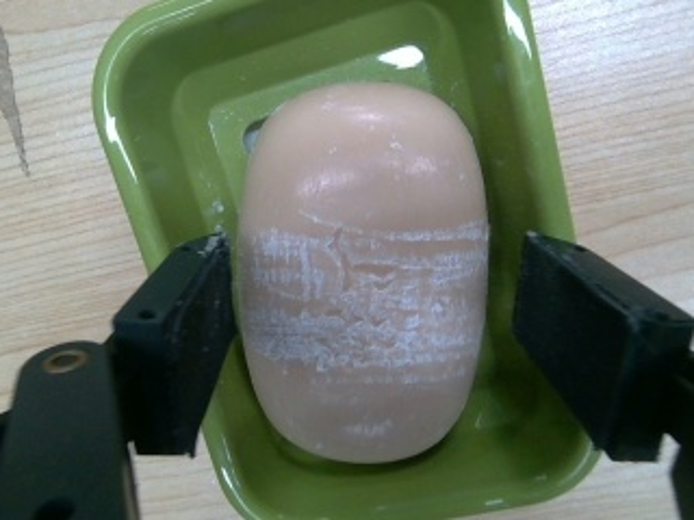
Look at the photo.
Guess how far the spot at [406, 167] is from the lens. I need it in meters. 0.084 m
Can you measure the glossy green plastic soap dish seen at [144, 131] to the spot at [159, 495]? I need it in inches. 4.9 in
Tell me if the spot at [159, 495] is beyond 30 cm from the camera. no
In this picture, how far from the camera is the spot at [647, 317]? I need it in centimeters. 6.5 cm
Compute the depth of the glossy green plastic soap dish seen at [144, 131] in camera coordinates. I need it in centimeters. 10.4 cm
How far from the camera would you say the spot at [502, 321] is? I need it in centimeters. 11.8 cm
